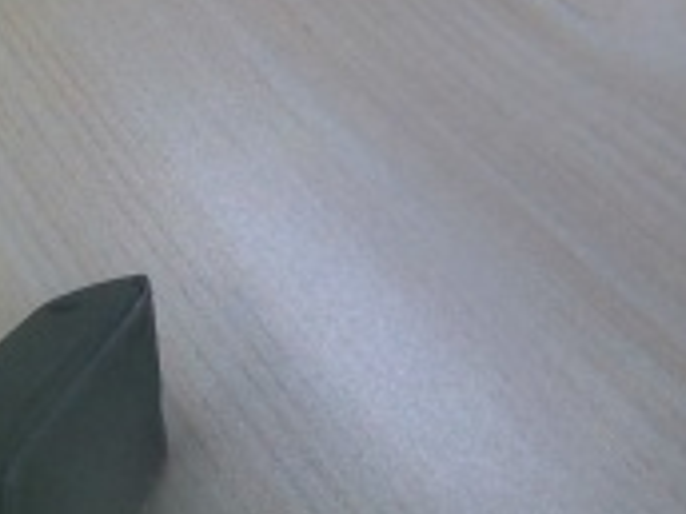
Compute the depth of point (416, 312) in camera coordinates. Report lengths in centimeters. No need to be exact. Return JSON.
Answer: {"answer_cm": 11}
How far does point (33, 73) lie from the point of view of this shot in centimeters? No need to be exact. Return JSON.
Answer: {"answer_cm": 14}
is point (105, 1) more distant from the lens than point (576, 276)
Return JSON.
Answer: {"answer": true}
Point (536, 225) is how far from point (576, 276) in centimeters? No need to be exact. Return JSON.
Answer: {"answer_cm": 1}
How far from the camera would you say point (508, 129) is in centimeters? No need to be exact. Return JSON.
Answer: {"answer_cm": 12}
